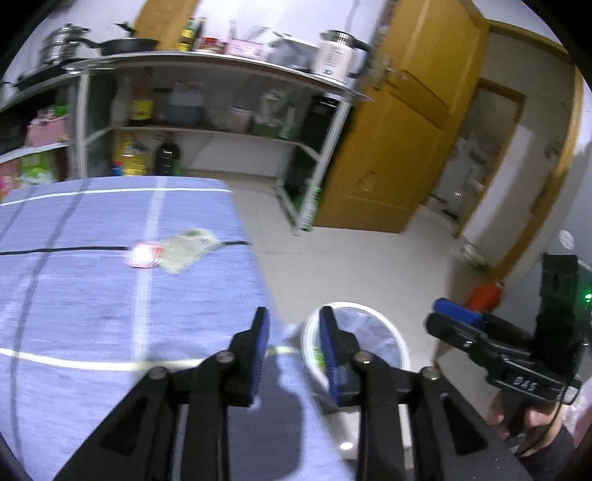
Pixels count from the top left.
What's the distance from my viewpoint to the yellow door at pixel (400, 148)? Answer: 104.5 cm.
How far away from the viewer does the small pink wrapper at pixel (143, 255) sit? Answer: Somewhere near 23.3 cm.
What's the distance between the small pink wrapper at pixel (143, 255) and the yellow door at pixel (400, 148)? Answer: I'd say 125.7 cm.
Tell me which of the pale flat wrapper at pixel (189, 250) and the surface at (299, 275) is more distant from the lens. Answer: The surface at (299, 275) is deeper.
For this photo, is the white bin at pixel (403, 355) or the surface at (483, 205) closer to the camera? Answer: The closer one is the white bin at pixel (403, 355).
Does the gap between the lens and the surface at (311, 426) exceed 40 cm? Return a boolean. Answer: False
Compute the depth of the surface at (270, 209) in camera coordinates. Answer: Looks like 125.3 cm.
What's the distance from my viewpoint to the surface at (442, 330)? Answer: That's 13.1 cm.
